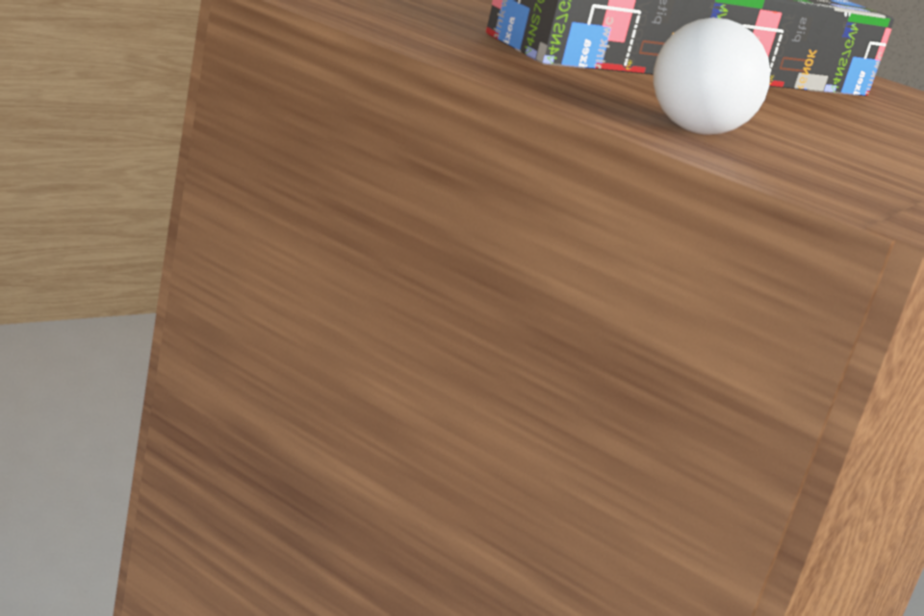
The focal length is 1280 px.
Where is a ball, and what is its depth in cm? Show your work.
Location: (711, 76)
Opposite edges: (711, 18), (711, 133)
Apparent size = 133 − 18 = 115 px
Real size ≈ 3.7 cm
Distance = focal length × real size ÷ apparent size = 1280 × 3.7 ÷ 115 = 41.2 cm
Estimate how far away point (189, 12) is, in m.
3.152
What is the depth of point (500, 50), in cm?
49.4
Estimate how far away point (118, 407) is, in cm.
297.8
